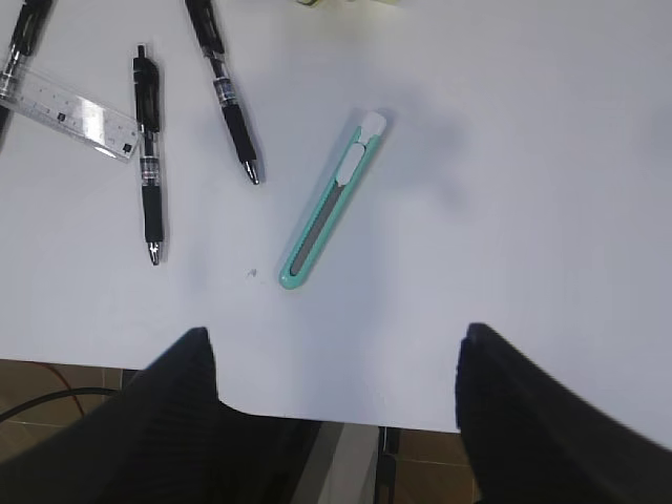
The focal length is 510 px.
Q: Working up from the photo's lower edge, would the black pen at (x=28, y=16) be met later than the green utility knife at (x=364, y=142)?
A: yes
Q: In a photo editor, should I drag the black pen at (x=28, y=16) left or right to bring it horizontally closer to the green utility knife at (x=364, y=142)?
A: right
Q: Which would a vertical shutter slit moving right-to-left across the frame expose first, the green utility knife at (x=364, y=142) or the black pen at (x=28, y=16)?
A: the green utility knife
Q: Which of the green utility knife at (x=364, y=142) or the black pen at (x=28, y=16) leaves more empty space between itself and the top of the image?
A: the green utility knife
